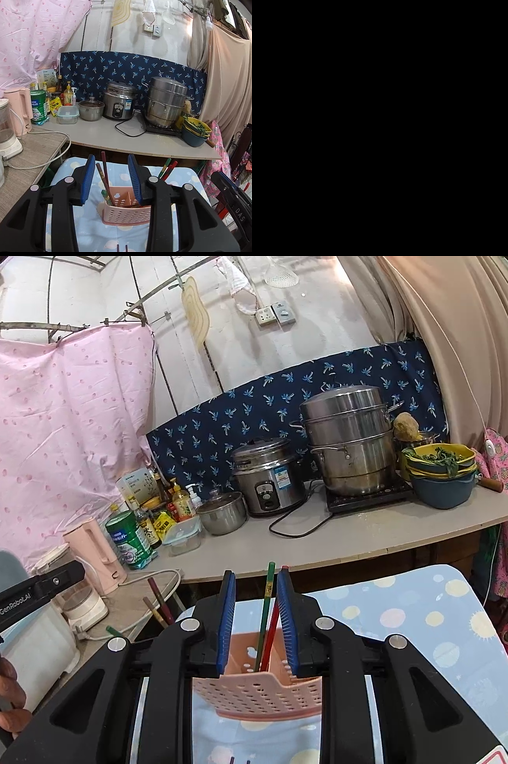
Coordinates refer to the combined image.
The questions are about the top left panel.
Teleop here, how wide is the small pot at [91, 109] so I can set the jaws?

Somewhere near 17.4 cm.

